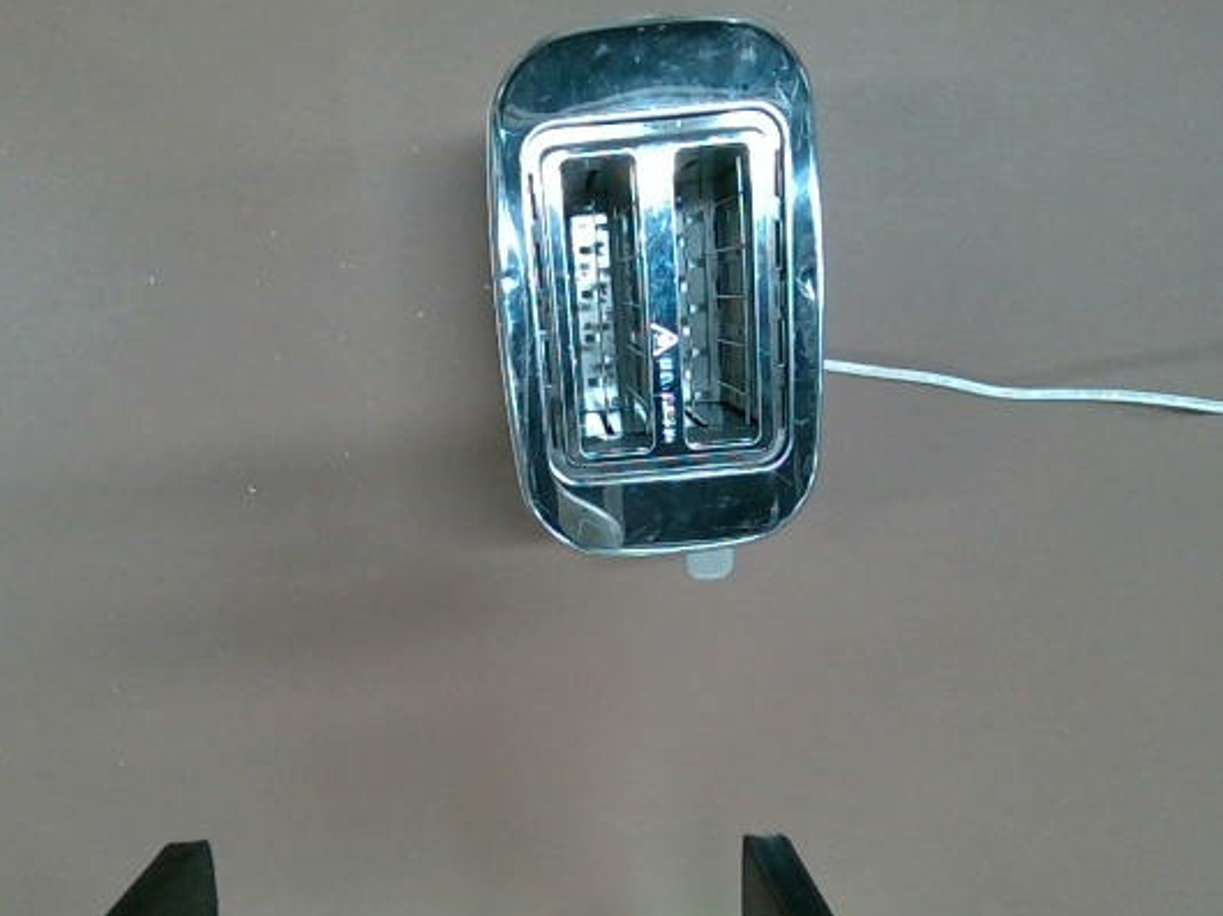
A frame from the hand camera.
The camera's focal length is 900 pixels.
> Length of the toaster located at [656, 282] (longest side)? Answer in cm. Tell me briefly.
It's about 25 centimeters long.
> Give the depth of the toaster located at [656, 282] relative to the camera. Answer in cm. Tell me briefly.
Its depth is about 42 centimeters.
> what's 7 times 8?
7 times 8 is 56.
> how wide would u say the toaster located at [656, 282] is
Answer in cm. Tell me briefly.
Probably around 15 centimeters.
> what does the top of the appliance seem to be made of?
shiny, polished metal
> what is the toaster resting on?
the toaster is on a plain brownish-grey surface.
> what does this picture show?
a shiny two-slot toaster seen from above on a plain brownish-grey surface, with a pale cord running off to the right and two dark gripper tips at the bottom edge.
